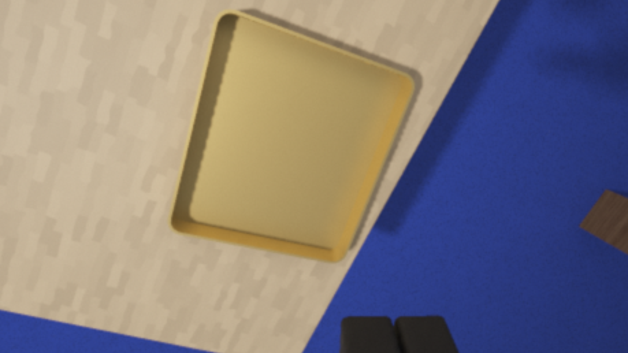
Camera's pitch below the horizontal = 66°
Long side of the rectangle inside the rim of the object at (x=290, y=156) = 9.7 inches
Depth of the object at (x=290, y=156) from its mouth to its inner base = 1.1 inches
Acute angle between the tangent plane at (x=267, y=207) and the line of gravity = 90°
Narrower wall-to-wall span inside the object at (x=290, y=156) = 8.6 inches
